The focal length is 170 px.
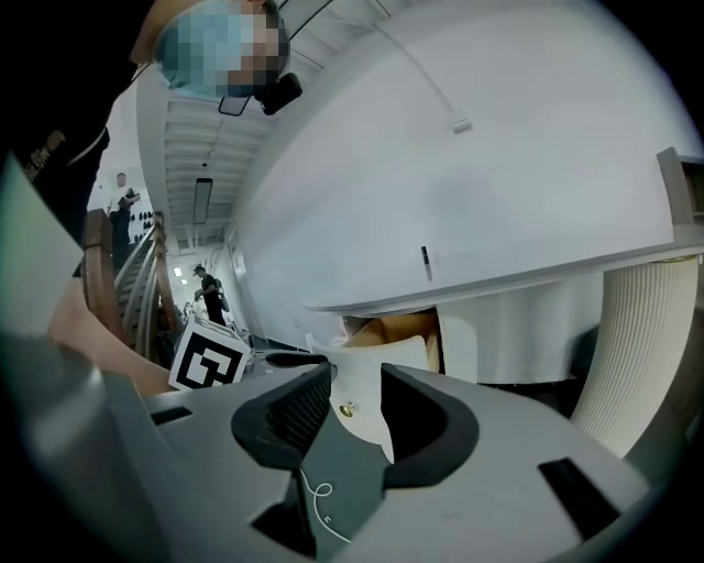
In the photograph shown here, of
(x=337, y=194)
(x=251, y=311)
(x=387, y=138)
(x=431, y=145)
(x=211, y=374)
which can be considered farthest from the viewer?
(x=251, y=311)

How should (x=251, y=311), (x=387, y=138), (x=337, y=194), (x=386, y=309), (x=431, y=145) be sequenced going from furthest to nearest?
(x=251, y=311) > (x=337, y=194) > (x=387, y=138) > (x=431, y=145) > (x=386, y=309)

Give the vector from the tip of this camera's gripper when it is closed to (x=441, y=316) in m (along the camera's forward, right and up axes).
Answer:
(0.200, 0.182, -0.013)

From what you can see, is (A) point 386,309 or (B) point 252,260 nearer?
(A) point 386,309

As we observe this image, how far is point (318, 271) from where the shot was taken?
1.29 m

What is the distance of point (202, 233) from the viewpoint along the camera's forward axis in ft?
9.38

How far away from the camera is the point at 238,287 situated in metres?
3.11

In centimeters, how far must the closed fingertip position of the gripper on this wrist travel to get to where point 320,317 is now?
135.4

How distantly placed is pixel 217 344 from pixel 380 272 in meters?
0.88

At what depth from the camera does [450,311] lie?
0.31 m

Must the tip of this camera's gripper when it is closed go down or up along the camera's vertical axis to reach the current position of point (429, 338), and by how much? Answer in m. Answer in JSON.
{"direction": "down", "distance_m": 0.068}

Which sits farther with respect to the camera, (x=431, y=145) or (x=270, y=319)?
(x=270, y=319)

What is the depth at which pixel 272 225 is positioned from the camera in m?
1.65

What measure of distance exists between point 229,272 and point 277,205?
2.95 metres

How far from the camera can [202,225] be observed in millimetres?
2600

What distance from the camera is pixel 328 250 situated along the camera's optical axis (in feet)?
3.85

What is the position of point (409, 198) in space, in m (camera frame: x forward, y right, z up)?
(0.751, 0.276, 0.420)

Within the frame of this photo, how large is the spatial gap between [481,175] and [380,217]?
0.53m

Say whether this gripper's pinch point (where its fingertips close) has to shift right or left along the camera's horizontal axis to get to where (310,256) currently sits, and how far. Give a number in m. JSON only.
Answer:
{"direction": "left", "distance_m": 0.344}

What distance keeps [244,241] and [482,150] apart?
2.94 meters

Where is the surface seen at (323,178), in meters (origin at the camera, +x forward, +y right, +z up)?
(1.064, -0.214, 0.746)

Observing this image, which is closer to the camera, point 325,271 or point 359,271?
point 359,271

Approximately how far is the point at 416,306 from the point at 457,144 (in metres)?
0.81

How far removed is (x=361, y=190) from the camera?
2.973ft

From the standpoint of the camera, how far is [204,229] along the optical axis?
2736 mm

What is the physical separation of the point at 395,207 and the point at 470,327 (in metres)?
0.68

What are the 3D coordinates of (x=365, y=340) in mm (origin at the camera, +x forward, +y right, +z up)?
(442, 32, -158)
